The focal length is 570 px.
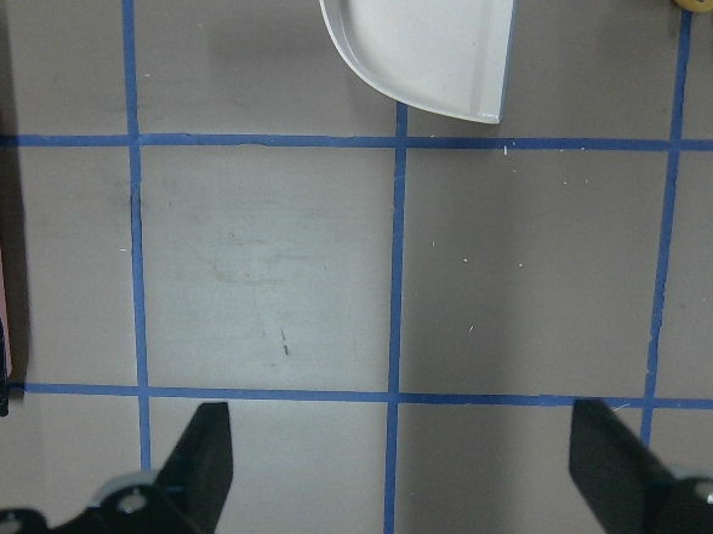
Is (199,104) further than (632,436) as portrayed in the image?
Yes

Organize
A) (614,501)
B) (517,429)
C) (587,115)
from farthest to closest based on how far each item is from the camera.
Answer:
(517,429), (587,115), (614,501)

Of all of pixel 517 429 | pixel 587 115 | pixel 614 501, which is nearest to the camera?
pixel 614 501

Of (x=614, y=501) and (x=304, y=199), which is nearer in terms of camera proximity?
(x=614, y=501)

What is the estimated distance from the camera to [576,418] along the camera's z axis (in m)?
0.139

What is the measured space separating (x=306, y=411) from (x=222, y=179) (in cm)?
23.1

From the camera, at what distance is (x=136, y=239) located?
523 millimetres

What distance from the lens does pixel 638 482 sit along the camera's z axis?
0.357 feet

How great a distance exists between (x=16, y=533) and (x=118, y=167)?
47.3 centimetres

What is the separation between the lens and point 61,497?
1.856 feet

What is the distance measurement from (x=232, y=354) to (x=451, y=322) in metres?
0.208

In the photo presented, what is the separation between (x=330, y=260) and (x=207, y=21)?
234 millimetres

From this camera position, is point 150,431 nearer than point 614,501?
No

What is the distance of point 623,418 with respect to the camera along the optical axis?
1.750 feet

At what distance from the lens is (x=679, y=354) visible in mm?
522

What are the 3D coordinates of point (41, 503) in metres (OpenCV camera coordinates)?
(-0.316, 0.237, 0.568)

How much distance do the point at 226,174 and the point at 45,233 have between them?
0.178 meters

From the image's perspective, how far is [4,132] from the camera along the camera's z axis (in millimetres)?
512

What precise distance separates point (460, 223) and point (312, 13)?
0.731 ft

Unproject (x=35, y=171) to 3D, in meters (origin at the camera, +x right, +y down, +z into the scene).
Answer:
(-0.291, -0.087, 0.516)

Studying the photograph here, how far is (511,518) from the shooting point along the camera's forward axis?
553 millimetres

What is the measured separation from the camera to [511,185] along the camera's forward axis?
50.4 cm

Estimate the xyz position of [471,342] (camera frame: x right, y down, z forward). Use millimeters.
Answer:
(107, 70, 527)
